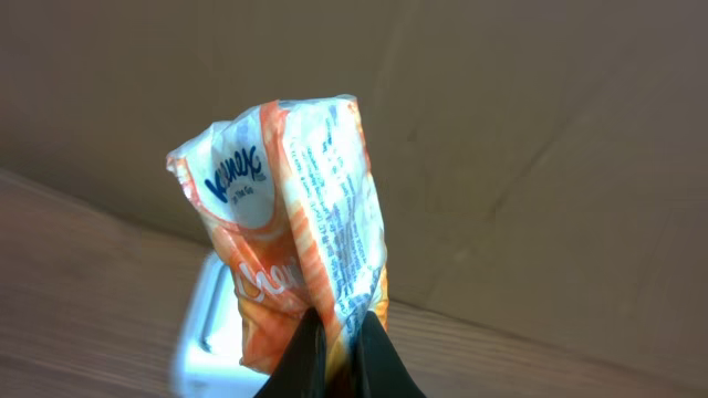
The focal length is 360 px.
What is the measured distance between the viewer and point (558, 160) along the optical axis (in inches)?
11.61

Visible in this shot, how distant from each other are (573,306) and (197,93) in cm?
47.2

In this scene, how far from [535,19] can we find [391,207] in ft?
0.661

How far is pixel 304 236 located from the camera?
73 mm

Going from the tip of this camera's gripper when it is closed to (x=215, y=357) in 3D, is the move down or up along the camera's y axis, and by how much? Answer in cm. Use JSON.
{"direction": "down", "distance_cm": 10.0}

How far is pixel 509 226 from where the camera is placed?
1.168 feet

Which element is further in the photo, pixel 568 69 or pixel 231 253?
pixel 568 69

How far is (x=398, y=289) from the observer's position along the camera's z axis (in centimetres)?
44.8

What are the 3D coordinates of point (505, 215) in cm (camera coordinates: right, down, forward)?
(14.9, 1.7, 34.6)

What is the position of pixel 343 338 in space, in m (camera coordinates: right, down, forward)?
(-0.002, 0.031, 0.077)

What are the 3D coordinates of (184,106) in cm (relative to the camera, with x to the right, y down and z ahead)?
(-15.3, -8.3, 32.8)

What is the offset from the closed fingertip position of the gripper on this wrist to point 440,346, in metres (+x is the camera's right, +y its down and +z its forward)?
(0.106, 0.140, 0.324)

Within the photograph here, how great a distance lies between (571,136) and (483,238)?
5.32 inches

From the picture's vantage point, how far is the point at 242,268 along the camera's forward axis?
91 mm

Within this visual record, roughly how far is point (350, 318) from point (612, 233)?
1.183ft

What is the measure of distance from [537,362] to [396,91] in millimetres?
374

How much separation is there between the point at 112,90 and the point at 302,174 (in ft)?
1.145

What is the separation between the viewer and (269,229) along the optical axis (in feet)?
0.277

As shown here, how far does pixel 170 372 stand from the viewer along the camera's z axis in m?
0.339

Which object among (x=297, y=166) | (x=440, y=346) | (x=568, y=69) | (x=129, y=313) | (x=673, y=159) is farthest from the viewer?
(x=440, y=346)

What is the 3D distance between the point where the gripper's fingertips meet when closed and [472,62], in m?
0.222

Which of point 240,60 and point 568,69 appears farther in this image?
point 240,60

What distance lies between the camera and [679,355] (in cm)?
44.7

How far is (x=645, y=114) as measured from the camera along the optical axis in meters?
0.255

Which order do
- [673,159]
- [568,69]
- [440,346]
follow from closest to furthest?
[568,69]
[673,159]
[440,346]

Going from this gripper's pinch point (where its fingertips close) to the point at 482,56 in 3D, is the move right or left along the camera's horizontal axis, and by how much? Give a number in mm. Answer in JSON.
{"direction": "right", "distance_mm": 92}

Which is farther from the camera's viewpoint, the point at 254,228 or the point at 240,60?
the point at 240,60
